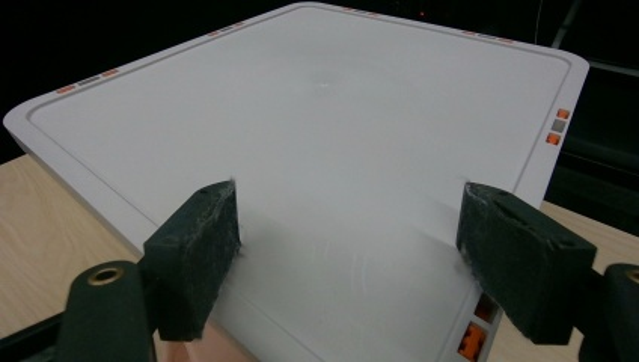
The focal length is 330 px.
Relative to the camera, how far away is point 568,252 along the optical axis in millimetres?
61

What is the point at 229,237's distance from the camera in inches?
3.49

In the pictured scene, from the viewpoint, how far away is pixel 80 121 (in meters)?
0.170

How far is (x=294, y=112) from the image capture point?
0.180m

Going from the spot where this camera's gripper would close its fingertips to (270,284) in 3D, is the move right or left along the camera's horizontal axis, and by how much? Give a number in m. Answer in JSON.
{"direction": "left", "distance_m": 0.022}

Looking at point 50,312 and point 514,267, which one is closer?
point 514,267

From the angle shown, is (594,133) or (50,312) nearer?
(50,312)

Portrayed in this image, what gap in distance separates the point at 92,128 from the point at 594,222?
43.9 centimetres

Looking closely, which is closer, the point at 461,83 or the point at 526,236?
the point at 526,236

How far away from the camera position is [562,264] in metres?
0.062

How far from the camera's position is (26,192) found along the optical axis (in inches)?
14.80

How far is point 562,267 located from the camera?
0.062 metres

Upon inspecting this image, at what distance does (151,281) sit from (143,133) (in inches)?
4.84

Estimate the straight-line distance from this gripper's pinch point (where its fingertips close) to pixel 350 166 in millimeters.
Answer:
37

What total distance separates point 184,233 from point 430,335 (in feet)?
0.200

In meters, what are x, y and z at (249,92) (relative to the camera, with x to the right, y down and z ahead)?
(-0.041, -0.052, 0.195)

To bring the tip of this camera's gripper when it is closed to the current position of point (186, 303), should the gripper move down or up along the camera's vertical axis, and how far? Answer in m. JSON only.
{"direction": "down", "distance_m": 0.018}

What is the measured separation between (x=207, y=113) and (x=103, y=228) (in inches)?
9.41

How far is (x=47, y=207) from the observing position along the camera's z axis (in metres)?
0.358

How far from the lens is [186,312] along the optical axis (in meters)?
0.066

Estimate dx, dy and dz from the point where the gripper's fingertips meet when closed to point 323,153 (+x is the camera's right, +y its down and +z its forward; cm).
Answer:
(-0.7, -1.9, 3.9)

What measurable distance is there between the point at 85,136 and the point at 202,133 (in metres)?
0.057

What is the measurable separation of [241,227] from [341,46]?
18.7 cm

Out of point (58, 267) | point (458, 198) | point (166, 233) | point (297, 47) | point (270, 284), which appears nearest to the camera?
point (166, 233)

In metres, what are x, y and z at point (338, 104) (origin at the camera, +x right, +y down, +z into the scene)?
(0.011, -0.043, 0.185)

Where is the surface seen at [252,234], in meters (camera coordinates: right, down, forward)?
(-0.020, 0.017, 0.101)

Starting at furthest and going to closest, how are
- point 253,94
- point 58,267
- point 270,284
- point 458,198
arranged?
point 58,267, point 253,94, point 458,198, point 270,284
